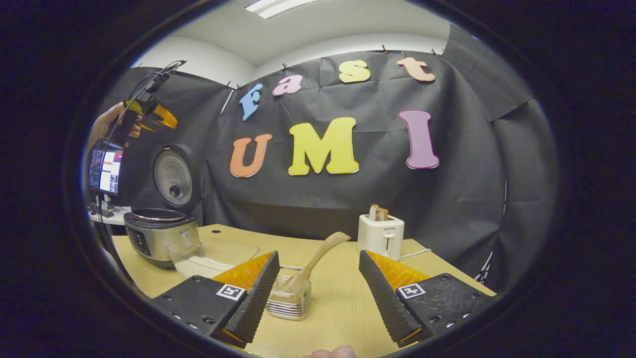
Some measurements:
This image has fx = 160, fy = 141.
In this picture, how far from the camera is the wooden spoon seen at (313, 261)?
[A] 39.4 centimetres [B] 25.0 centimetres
B
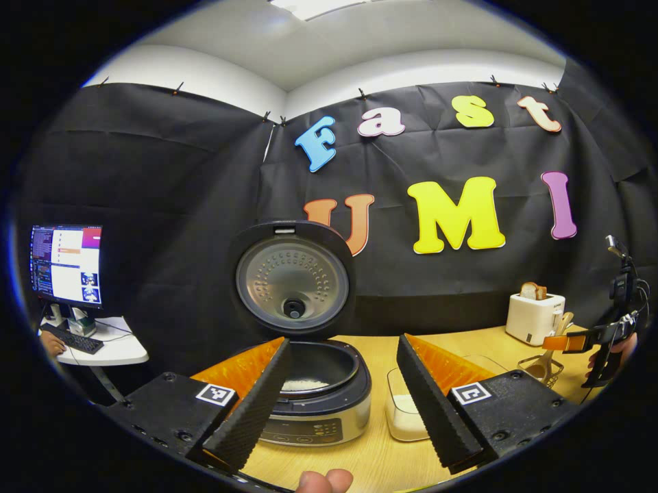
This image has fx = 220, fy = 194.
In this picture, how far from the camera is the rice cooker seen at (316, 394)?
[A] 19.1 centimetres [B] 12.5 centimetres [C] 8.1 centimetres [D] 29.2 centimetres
A
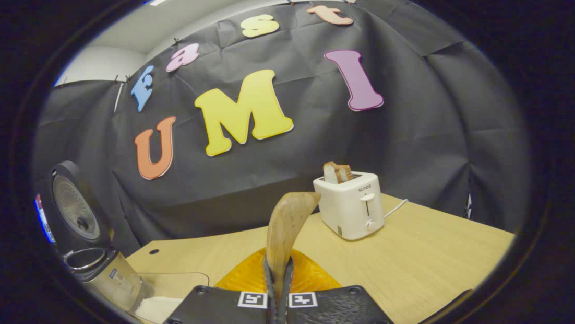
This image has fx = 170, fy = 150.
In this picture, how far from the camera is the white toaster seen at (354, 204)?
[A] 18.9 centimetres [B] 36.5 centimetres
B
